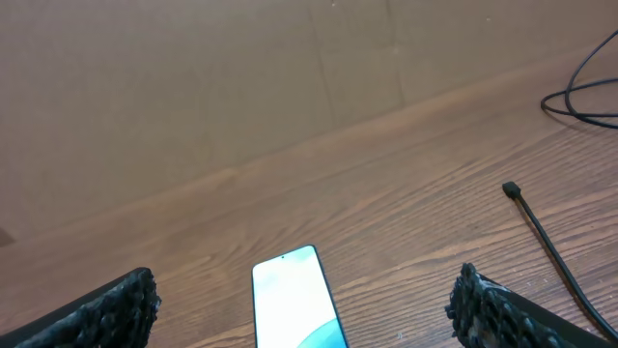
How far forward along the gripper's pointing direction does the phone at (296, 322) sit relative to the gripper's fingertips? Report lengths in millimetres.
117 millimetres
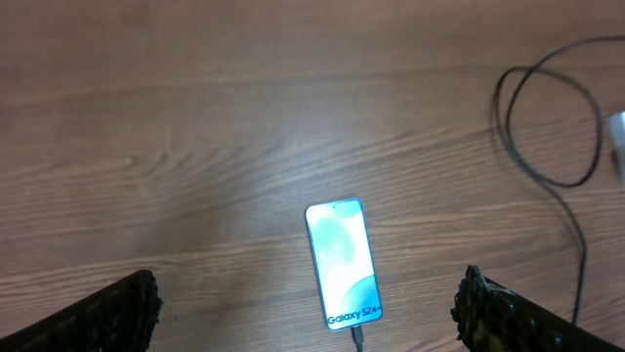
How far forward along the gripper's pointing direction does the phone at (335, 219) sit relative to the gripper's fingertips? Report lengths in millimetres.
275 millimetres
